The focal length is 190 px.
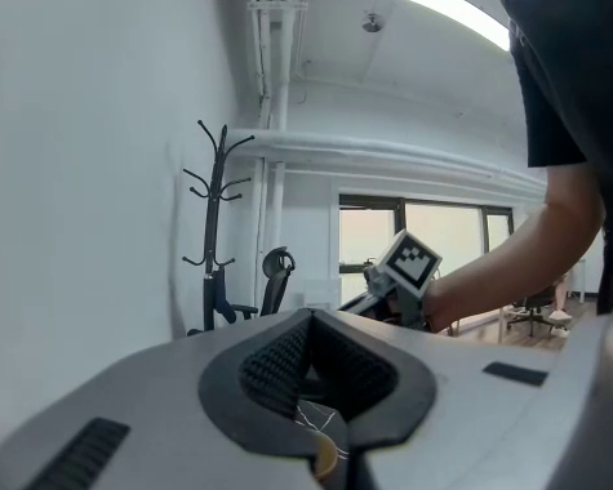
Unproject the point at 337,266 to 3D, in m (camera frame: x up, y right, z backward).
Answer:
(-0.231, 0.328, -2.073)

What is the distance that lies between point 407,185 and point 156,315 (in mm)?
2716

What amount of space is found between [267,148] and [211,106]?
0.613 metres

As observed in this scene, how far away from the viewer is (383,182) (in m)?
2.206

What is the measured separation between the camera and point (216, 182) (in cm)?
88.2

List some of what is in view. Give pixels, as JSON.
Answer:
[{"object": "bowl", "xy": [323, 460]}]

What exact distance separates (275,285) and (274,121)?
154.7cm

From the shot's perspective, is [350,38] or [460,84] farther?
[460,84]

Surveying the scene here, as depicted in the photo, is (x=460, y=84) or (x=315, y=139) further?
(x=460, y=84)

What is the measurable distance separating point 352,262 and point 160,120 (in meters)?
2.299

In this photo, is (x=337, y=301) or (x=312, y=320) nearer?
(x=312, y=320)

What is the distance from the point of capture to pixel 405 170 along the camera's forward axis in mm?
2007

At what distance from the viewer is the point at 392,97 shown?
77.76 inches

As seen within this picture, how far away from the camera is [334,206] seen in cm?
208.7

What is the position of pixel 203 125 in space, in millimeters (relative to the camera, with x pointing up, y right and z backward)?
(555, -502, -761)

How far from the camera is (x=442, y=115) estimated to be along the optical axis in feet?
6.702

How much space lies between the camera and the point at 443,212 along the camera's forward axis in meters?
2.524

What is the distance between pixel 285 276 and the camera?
126.5cm
